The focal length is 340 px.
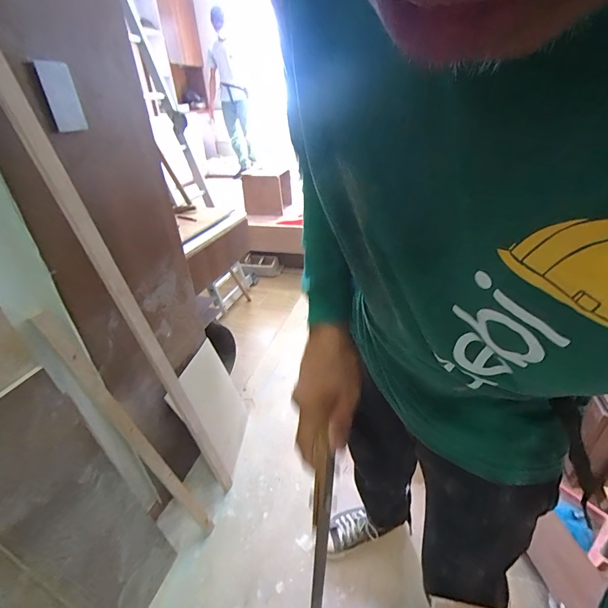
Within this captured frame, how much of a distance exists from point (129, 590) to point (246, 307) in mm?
1620

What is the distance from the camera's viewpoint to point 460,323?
284 millimetres

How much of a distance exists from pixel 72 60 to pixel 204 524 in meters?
1.309

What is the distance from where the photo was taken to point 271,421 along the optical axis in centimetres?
147.3

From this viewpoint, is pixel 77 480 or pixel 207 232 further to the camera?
pixel 207 232

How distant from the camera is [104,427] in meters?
0.853

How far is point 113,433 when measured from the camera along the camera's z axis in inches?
34.29

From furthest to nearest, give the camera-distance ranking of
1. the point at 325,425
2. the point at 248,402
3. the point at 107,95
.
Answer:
the point at 248,402, the point at 107,95, the point at 325,425

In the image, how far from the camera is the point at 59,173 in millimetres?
681

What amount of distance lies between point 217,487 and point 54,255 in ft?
3.115

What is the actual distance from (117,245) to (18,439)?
474mm

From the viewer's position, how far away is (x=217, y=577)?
1004mm

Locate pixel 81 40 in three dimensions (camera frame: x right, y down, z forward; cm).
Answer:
(-48.4, -57.3, 74.9)

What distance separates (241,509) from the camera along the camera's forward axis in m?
1.167

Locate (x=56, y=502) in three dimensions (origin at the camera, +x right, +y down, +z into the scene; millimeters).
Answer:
(-524, 420, 732)

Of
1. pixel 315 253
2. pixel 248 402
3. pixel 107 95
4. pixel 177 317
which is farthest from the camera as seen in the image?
pixel 248 402

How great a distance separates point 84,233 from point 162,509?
1.024m

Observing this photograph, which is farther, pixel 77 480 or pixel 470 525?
pixel 77 480

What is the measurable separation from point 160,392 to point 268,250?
188.6 centimetres

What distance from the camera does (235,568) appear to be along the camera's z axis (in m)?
1.021

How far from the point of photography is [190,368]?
3.967 ft

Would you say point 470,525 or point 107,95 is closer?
point 470,525

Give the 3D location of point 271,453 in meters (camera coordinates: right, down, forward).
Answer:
(-0.129, 0.586, 1.343)
